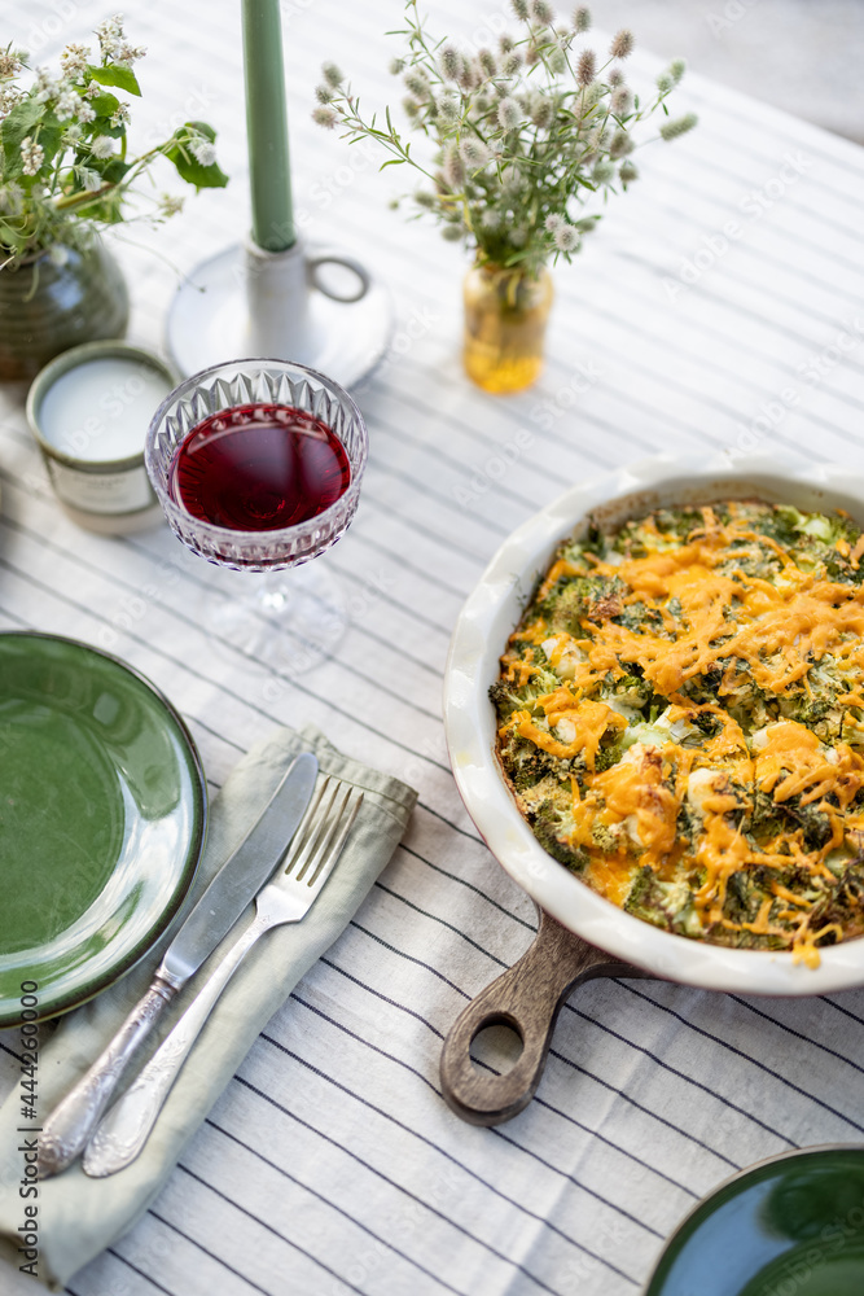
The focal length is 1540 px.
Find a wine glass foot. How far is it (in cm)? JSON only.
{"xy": [276, 617], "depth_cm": 70.0}
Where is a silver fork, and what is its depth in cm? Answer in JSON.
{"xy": [184, 1033], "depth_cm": 58.7}
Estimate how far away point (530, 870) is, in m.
0.577
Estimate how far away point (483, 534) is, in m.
0.724
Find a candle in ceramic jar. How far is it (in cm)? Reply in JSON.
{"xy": [100, 432], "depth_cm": 69.3}
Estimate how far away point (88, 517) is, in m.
0.707
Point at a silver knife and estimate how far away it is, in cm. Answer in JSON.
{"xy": [179, 962], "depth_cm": 59.7}
